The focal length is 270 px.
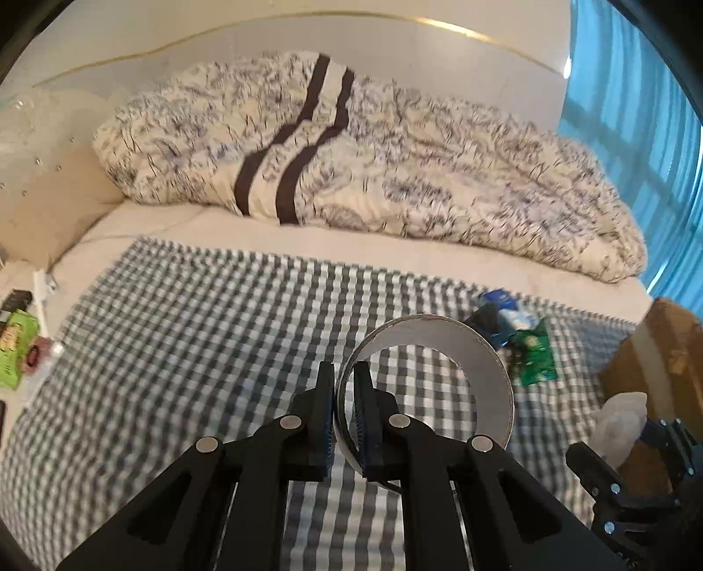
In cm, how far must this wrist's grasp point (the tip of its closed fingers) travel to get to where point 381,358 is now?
14.5

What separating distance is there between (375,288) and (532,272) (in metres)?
0.307

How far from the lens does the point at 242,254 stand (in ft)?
1.175

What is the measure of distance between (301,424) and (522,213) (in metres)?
0.493

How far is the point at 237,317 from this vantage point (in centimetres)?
29.3

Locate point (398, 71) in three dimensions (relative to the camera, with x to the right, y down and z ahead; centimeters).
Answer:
(23.1, -91.6, 77.2)

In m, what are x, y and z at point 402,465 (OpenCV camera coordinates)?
(0.017, 0.045, 0.064)

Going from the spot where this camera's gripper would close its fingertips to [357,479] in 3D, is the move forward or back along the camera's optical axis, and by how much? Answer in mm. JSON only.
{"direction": "forward", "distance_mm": 49}

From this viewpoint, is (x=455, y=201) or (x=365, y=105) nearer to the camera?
(x=455, y=201)

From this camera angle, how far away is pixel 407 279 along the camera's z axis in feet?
1.132

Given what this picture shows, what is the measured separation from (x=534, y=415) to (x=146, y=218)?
749 mm

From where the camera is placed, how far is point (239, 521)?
0.130 ft

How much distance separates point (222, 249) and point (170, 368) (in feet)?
0.635

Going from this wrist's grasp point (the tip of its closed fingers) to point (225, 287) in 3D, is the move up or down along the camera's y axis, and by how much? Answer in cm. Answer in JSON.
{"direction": "up", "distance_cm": 5.3}

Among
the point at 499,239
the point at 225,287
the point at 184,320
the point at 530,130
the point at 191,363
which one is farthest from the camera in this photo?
the point at 530,130

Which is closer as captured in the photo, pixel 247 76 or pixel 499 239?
pixel 499 239

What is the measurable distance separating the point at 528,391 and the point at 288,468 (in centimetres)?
28.7

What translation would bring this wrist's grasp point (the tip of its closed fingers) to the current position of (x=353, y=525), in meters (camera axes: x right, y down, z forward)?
(0.010, 0.136, 0.023)

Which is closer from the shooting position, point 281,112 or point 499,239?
point 499,239

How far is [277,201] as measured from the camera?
0.434 m

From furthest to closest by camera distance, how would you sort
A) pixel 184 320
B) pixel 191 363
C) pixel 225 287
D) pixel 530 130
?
pixel 530 130, pixel 225 287, pixel 184 320, pixel 191 363

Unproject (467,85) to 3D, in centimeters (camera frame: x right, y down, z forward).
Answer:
(51.7, -88.3, 75.0)

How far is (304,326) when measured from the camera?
11.48 inches

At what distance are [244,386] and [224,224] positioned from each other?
0.325m

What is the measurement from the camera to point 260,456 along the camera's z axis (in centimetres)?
6.2

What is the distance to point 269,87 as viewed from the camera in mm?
527

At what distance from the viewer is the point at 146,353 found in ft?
0.786
